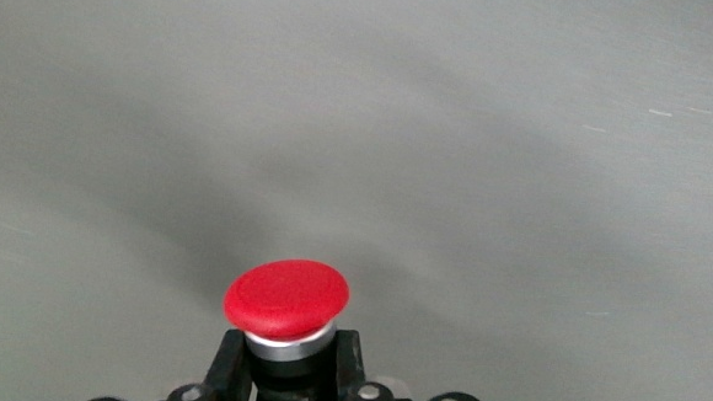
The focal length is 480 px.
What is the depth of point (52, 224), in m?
0.251
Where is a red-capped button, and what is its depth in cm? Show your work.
Position in the image: (283, 300)
Edge pixels: (224, 300), (347, 300)
Apparent size = 347 − 224 = 123 px
True size ≈ 3.7 cm
Distance from the camera = focal length × true size / apparent size = 480 × 3.7 / 123 = 14.4 cm
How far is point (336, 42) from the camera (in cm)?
19.9
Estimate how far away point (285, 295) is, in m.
0.143
